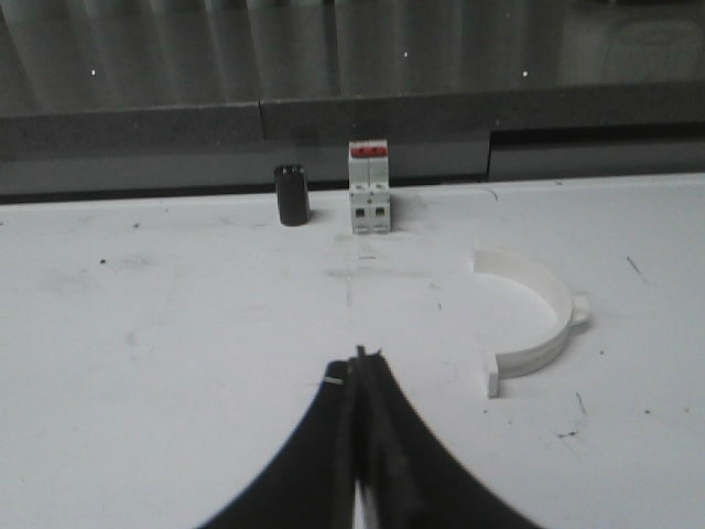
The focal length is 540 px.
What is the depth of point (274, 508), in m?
0.065
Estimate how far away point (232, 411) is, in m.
0.327
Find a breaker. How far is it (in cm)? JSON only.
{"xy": [368, 162], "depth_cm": 47.2}
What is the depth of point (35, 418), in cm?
33.1
